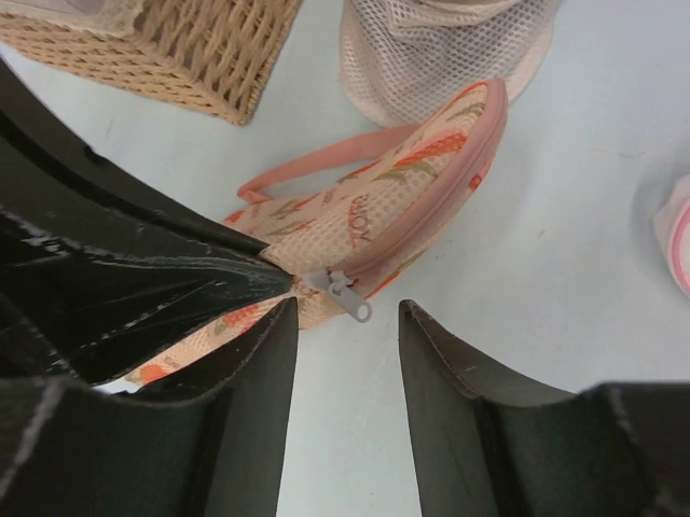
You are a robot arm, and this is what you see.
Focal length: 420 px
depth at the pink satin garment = not in this picture
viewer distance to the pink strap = 14.3 inches
